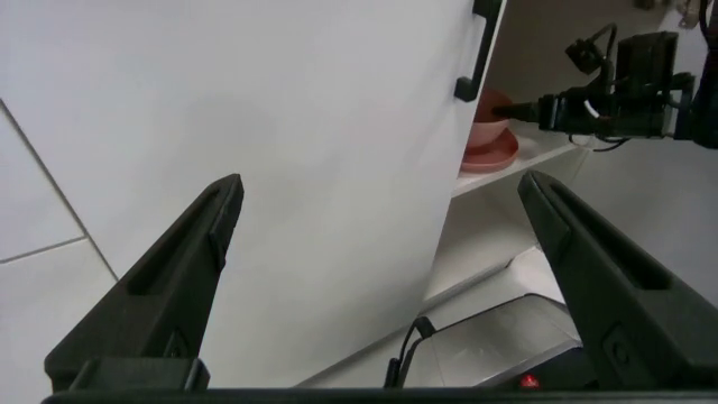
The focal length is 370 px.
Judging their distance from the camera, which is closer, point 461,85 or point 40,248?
point 40,248

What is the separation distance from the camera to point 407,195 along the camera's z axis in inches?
16.56

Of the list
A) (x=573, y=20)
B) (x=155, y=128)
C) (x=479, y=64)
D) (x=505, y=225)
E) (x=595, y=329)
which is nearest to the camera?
(x=595, y=329)

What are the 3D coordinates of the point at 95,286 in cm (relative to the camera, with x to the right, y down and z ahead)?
(-20.5, 6.0, 28.4)

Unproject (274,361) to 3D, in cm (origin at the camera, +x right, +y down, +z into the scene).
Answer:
(-11.5, 20.6, 49.6)

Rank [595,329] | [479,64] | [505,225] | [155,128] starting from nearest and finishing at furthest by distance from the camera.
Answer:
[595,329] → [155,128] → [479,64] → [505,225]

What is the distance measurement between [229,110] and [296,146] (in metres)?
0.063

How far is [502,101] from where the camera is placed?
1.956 feet

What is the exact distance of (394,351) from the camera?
0.751 m

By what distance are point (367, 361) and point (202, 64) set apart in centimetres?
64.6

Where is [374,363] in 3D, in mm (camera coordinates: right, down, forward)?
(28, 304, 728)

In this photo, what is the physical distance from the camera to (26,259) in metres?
0.245

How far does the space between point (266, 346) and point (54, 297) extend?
9.60 inches

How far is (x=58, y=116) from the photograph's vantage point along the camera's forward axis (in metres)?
0.204

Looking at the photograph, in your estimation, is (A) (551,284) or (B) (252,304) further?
(A) (551,284)

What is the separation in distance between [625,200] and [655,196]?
47 mm

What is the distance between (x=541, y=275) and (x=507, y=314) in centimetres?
40.4

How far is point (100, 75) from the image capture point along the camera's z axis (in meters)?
0.202

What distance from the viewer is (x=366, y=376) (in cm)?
70.9

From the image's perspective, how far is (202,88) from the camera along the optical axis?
0.234 metres

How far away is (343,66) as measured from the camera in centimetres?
27.6

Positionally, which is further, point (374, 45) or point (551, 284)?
point (551, 284)

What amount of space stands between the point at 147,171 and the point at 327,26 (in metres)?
0.157
